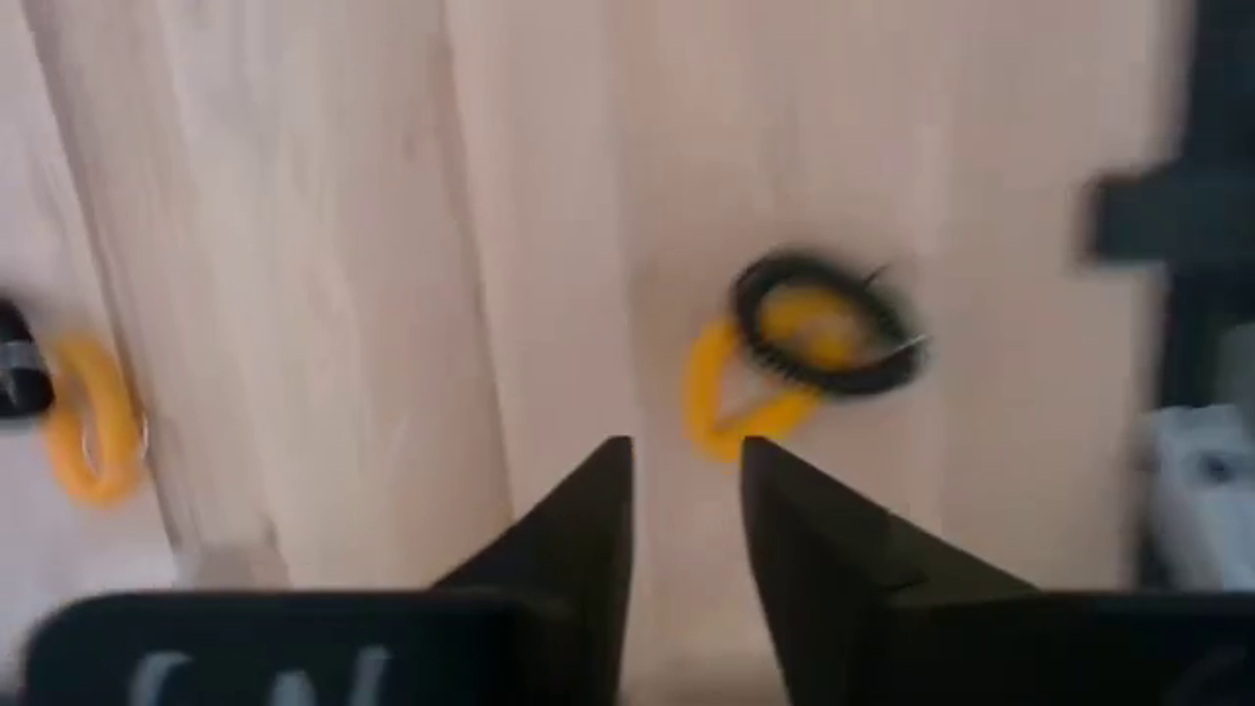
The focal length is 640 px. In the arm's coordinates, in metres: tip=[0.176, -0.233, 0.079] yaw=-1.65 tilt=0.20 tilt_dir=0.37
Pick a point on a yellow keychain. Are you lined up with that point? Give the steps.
Yellow keychain: pixel (99, 481)
Spot straight below the gripper: (692, 370)
Gap right in the picture ≈ -0.219 m
Gap up in the picture ≈ -0.046 m
Picture right, in the arm's axes = (cos(yaw), sin(yaw)) = (cos(-1.65), sin(-1.65)) = (-0.079, -0.997)
Picture up, in the arm's axes = (-sin(yaw), cos(yaw)) = (0.997, -0.079)
Move = gap right * picture right + gap up * picture up = -0.219 * (-0.079, -0.997) + (-0.046) * (0.997, -0.079) = (-0.029, 0.222) m
New position = tip + move = (0.176, -0.233) + (-0.029, 0.222) = (0.147, -0.011) m
Length of the move = sqrt((-0.029)^2 + 0.222^2) = 0.224 m
Lined up (within 0.02 m)? 0.224 >= 0.02, so no
